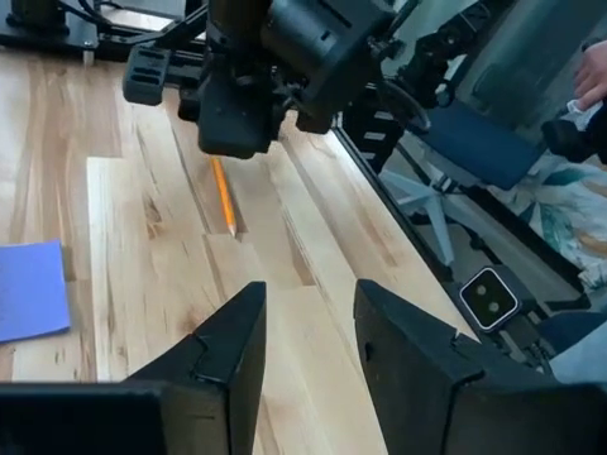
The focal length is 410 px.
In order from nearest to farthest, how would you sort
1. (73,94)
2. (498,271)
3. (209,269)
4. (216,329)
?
(216,329) → (209,269) → (498,271) → (73,94)

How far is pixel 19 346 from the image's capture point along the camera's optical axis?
0.231 metres

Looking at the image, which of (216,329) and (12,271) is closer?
(216,329)

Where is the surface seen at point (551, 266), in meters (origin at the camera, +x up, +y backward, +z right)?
(-0.197, -2.146, 1.260)

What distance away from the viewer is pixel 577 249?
2.098 metres

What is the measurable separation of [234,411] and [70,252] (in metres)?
0.279

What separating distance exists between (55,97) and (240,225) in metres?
0.249

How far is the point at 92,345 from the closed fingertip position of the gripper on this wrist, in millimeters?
201

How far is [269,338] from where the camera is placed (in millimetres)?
300

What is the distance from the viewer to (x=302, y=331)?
1.032 ft

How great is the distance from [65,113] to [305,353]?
0.339 m

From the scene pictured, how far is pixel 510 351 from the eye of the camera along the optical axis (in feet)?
1.218

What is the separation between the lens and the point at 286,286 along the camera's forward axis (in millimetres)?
343

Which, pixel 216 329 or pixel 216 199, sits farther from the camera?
pixel 216 199

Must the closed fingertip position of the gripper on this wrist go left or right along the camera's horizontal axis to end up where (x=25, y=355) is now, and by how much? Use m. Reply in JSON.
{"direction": "left", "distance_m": 0.167}

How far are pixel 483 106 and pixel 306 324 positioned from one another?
80.79 inches

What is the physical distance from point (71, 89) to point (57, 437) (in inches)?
19.64

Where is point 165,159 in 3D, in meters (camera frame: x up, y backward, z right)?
(0.068, -0.407, -0.141)

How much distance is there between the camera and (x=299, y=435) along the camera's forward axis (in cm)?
25.5

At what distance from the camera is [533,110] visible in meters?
1.953

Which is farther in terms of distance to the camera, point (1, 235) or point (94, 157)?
point (94, 157)

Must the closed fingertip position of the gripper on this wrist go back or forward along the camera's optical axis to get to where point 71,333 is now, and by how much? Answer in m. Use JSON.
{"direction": "forward", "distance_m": 0.139}

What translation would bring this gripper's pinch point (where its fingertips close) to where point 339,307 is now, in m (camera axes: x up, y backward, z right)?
(-0.047, -0.236, 0.026)

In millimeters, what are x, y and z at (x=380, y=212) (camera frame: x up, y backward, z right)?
(16, -474, 86)

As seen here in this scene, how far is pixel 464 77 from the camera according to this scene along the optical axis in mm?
2028

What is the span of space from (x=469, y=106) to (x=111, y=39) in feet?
6.227

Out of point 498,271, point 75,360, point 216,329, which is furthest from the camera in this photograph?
point 498,271
